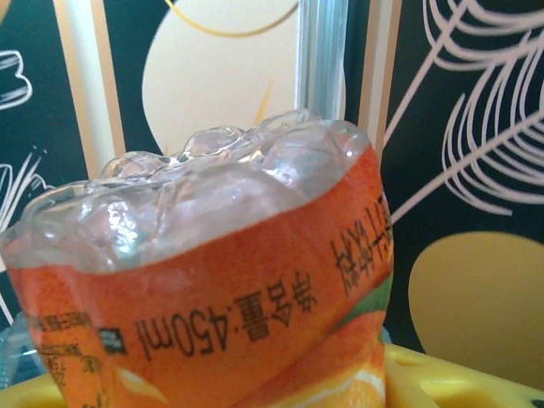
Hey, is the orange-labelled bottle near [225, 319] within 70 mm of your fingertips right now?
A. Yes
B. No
A
